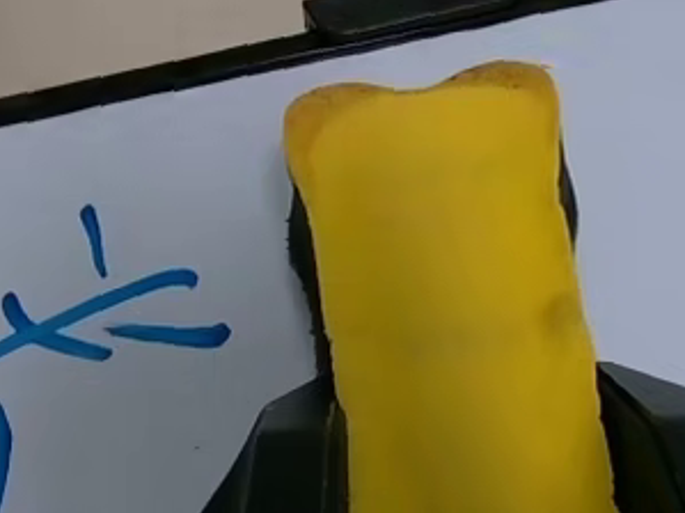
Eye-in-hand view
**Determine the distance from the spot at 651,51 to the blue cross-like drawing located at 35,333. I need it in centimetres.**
~9.1 centimetres

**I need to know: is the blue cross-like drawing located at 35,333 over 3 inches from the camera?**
Yes

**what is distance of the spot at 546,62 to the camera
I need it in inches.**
~5.0 inches

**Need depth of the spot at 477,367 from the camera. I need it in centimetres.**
~8.8 centimetres

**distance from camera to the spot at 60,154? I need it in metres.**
~0.123 metres

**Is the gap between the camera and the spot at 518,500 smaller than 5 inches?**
Yes

